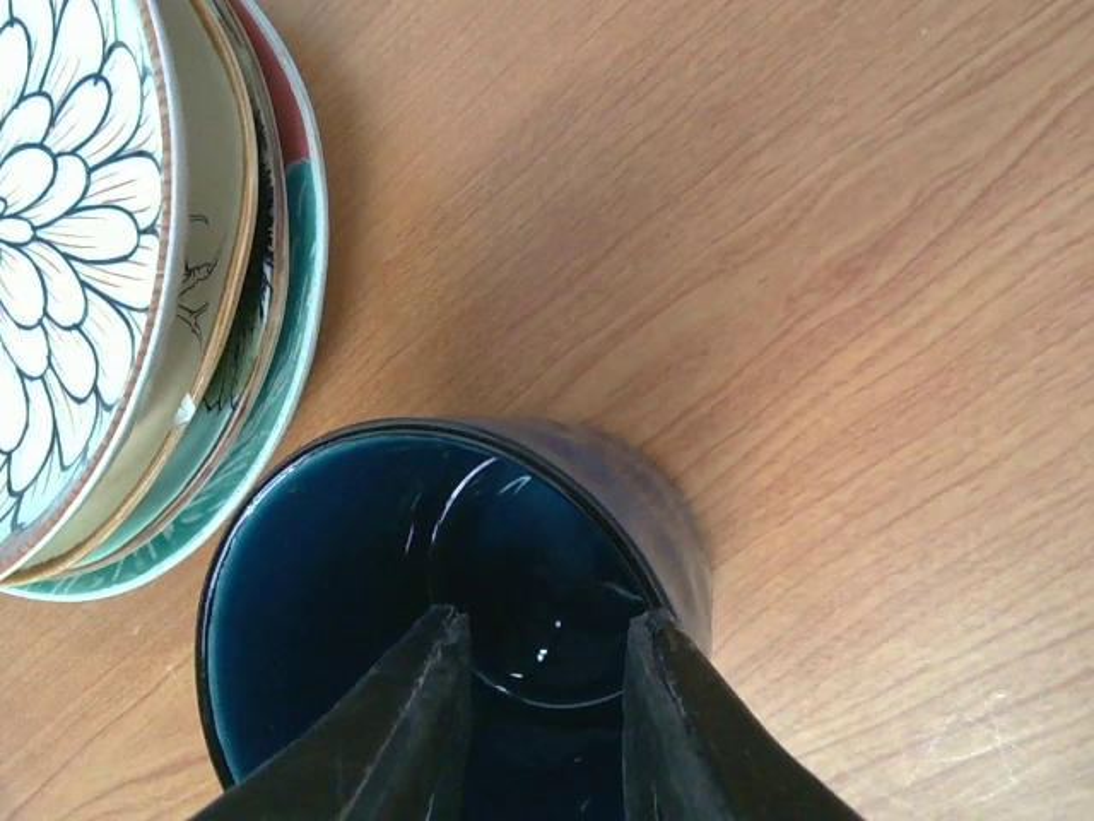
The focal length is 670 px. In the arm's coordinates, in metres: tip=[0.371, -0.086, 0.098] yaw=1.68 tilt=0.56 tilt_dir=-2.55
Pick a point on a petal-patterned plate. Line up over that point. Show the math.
Petal-patterned plate: at (93, 189)
Where the gripper would land: (650, 530)
Error right in the image ≈ -0.140 m
Error up in the image ≈ 0.093 m
Image right, in the arm's axes = (cos(yaw), sin(yaw)) = (cos(1.68), sin(1.68)) = (-0.109, 0.994)
Image up, in the arm's axes = (-sin(yaw), cos(yaw)) = (-0.994, -0.109)
Move = error right × image right + error up × image up = -0.140 × (-0.109, 0.994) + 0.093 × (-0.994, -0.109) = (-0.077, -0.149) m
New position = tip + move = (0.371, -0.086) + (-0.077, -0.149) = (0.294, -0.235) m
Length of the move = √((-0.077)² + (-0.149)²) = 0.168 m
Already lined up (within 0.02 m)? 0.168 ≥ 0.02, so no
